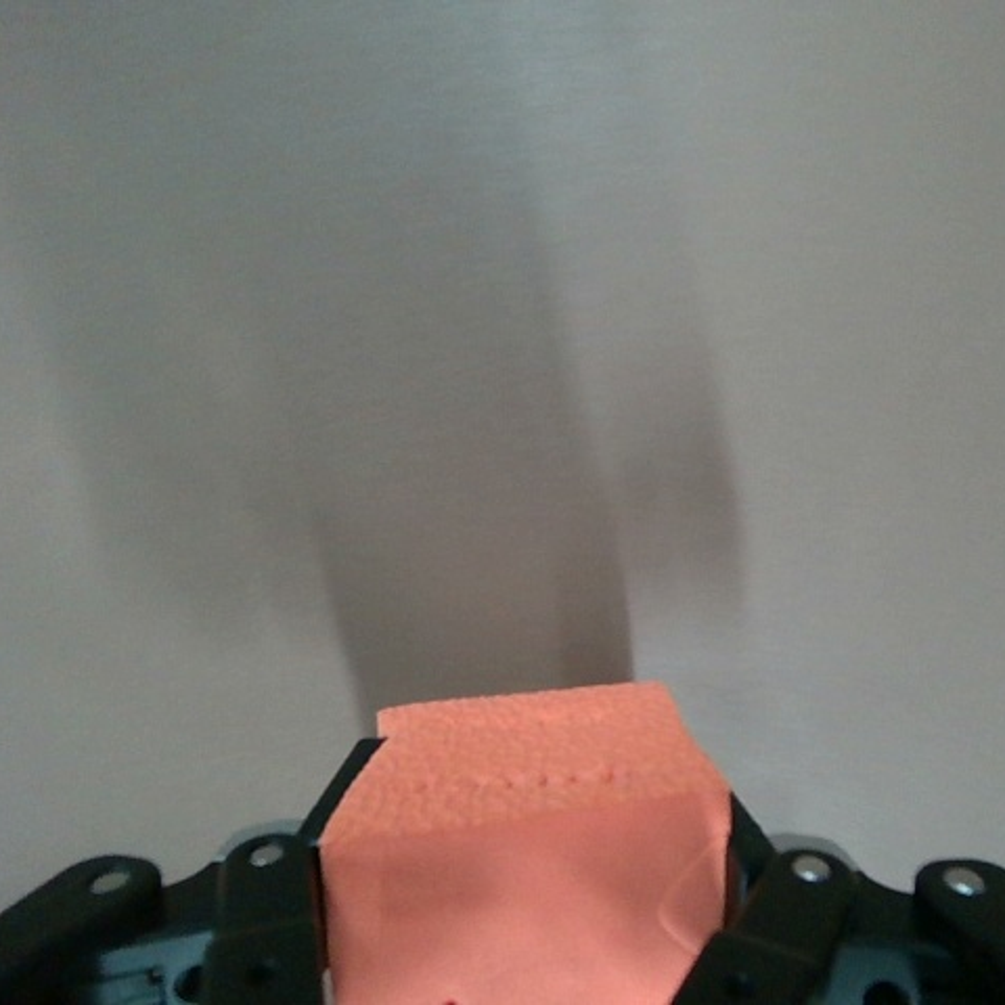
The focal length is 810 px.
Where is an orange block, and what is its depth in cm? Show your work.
Pixel: (526, 849)
Opposite edges: (321, 843), (725, 843)
Apparent span = 725 − 321 = 404 px
Real span ≈ 5.6 cm
Distance = focal length × real span ÷ apparent span = 810 × 5.6 ÷ 404 = 11.2 cm
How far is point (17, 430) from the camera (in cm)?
18.4
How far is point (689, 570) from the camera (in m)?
0.195
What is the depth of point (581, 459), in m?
0.191
